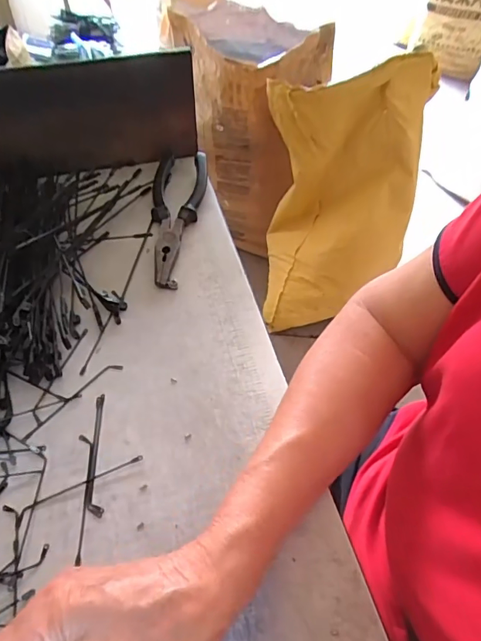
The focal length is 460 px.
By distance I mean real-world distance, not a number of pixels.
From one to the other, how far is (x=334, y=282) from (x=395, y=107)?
0.41 metres

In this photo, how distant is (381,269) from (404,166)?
25.4 centimetres

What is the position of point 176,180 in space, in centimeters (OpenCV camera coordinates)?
(-7.0, -15.3, 50.3)

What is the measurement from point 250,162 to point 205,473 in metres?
0.99

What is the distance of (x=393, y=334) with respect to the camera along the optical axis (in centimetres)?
31.4

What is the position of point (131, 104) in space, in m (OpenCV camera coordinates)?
(-0.115, -0.228, 0.485)

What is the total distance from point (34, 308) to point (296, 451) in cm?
23.8

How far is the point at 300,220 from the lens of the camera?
3.867 feet

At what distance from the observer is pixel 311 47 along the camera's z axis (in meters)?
1.01

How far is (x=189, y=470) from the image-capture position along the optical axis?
1.052ft

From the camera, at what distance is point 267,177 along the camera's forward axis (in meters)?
1.22

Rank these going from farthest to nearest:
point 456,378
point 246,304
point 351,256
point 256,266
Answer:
1. point 256,266
2. point 351,256
3. point 246,304
4. point 456,378

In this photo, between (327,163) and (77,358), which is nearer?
(77,358)

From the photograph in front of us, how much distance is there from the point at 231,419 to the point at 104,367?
11.1 cm

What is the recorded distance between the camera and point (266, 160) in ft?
3.86

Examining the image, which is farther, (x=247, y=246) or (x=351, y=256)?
(x=247, y=246)

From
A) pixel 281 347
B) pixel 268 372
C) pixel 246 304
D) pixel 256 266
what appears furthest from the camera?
pixel 256 266

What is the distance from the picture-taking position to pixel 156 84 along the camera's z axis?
0.47m

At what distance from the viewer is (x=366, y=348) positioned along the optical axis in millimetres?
310

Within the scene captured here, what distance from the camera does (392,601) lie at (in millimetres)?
332

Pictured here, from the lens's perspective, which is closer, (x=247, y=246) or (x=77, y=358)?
(x=77, y=358)

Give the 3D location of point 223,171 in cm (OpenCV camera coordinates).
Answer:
(-4.4, -38.3, 118.0)

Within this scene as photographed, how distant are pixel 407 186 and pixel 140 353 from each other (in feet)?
2.73
